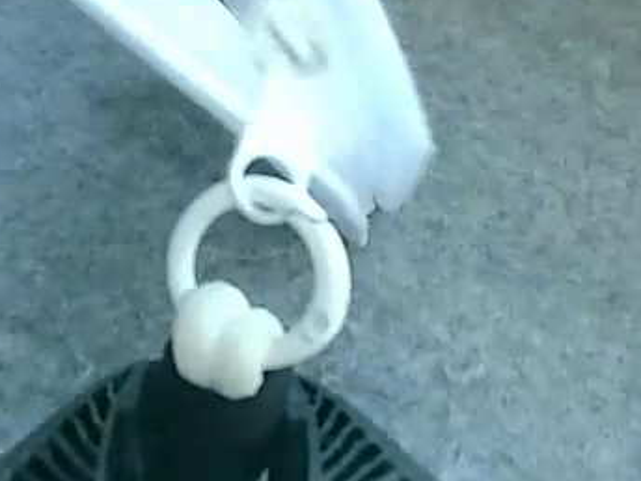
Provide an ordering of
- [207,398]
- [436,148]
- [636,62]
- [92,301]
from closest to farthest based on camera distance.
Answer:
[207,398] → [92,301] → [436,148] → [636,62]

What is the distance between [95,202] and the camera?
293 millimetres

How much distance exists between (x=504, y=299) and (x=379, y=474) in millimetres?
202

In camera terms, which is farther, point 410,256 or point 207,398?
point 410,256

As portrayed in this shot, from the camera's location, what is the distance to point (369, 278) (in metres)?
0.290

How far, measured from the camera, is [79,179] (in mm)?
298

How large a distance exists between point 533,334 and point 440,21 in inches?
6.65

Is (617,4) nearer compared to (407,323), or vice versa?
(407,323)

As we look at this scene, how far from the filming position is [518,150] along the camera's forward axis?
343 millimetres

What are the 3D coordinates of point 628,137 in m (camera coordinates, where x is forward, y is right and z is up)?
(0.358, 0.127, 0.043)

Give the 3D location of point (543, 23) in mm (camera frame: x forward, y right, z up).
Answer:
(401, 104, 102)

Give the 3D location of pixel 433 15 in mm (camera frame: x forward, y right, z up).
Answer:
(393, 52, 104)

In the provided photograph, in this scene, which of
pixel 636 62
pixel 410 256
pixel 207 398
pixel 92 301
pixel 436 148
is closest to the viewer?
pixel 207 398

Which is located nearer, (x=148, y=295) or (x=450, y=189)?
(x=148, y=295)

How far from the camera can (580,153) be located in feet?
1.138

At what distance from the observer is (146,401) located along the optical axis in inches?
4.39

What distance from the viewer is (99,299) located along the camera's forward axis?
26.8cm

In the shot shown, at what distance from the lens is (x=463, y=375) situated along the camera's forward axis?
27.1 centimetres

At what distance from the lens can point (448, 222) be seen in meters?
0.312

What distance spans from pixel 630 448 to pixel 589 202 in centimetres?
10.2

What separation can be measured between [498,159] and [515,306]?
71mm
